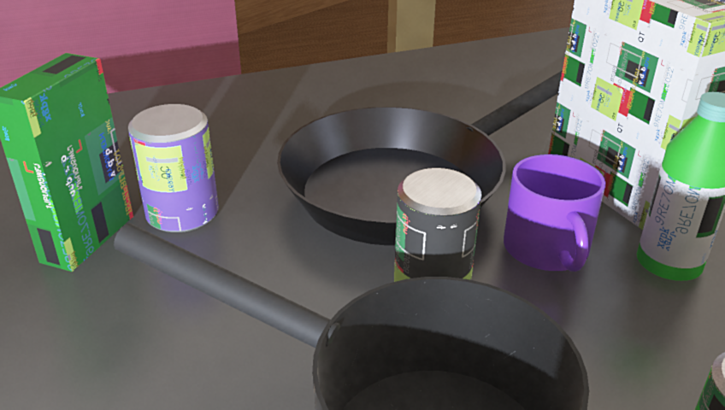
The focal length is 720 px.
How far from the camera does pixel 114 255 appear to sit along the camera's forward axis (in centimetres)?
68.8

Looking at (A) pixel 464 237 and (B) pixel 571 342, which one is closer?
(B) pixel 571 342

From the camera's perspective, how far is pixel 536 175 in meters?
0.707

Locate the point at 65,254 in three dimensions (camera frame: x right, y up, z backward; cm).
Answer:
(-27.2, -4.5, -65.6)

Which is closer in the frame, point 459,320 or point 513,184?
point 459,320

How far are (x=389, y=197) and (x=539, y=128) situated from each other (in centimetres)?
25.7

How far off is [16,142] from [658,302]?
57.1 centimetres

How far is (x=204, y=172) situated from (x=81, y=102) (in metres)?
0.129

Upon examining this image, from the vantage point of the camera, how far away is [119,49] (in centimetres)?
147.0

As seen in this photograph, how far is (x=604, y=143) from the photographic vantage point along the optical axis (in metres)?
0.746

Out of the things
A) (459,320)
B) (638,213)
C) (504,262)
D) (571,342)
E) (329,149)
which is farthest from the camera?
(329,149)

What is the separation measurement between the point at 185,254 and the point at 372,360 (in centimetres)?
15.9

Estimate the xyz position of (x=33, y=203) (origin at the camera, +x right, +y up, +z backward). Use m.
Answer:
(-0.290, 0.001, -0.633)

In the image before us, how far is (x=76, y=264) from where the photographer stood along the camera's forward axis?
671mm

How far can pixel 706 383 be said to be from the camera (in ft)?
1.323

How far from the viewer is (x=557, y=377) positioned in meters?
0.484

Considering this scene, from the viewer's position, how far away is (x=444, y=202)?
21.63 inches
